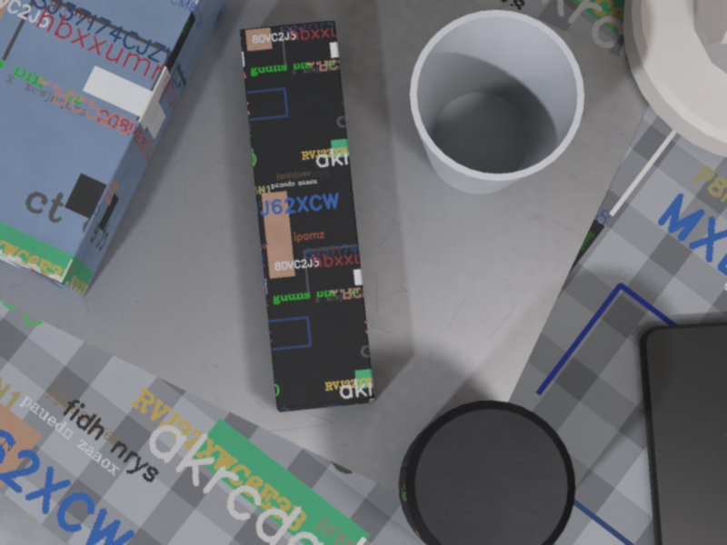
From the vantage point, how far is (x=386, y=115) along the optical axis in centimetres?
88.6

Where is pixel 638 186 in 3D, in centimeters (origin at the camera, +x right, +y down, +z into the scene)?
(13.9, -4.3, 88.5)

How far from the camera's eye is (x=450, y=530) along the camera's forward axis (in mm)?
752

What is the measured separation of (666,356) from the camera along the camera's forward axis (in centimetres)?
86.3

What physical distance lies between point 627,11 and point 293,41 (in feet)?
0.56

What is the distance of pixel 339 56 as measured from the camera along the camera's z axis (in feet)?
2.92

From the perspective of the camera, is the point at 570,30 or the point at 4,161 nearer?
the point at 4,161

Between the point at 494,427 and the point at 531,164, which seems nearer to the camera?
the point at 494,427

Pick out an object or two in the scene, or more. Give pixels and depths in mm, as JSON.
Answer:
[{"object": "box", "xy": [306, 216], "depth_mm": 841}]

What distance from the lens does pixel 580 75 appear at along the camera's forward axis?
783mm

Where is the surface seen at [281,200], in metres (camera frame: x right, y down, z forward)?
(-0.040, -0.035, 0.842)

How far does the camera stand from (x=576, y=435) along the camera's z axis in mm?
870

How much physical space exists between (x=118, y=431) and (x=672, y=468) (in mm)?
273

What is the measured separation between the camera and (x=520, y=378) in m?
0.87

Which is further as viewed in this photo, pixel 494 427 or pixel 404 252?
pixel 404 252

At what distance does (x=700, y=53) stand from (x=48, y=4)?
315mm

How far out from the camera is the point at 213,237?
87.8 centimetres

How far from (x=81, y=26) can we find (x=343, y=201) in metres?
0.15
